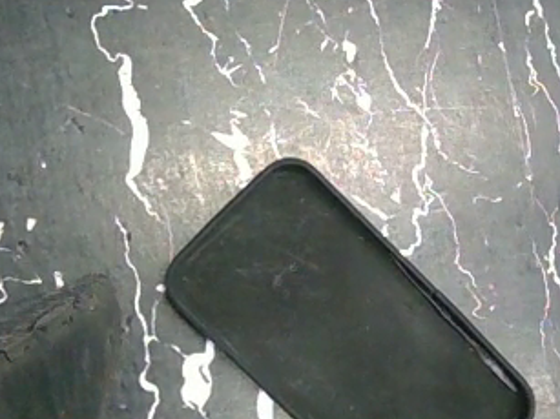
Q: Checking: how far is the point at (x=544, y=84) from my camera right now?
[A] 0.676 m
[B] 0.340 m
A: [B]
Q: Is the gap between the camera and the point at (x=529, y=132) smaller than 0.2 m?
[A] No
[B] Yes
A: [A]
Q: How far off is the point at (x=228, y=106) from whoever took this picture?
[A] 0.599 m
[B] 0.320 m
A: [B]
